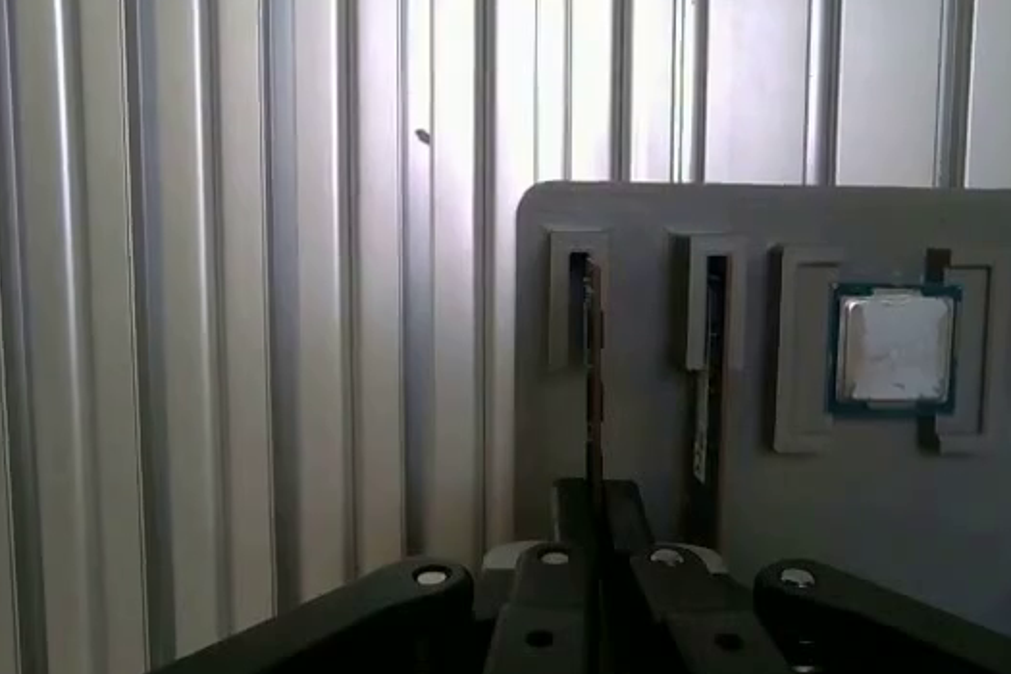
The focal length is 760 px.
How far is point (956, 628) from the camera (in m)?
0.098
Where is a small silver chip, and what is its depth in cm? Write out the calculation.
Pixel: (894, 334)
Endpoints: (893, 405), (896, 289)
Size in the image = sqrt((896 - 893)**2 + (405 - 289)**2) = 116 px
Actual size ~ 3.2 cm
Depth = focal length * actual size / size in the image = 760 * 3.2 / 116 = 21.0 cm
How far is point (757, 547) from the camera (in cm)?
22.7
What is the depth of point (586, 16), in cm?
21.9
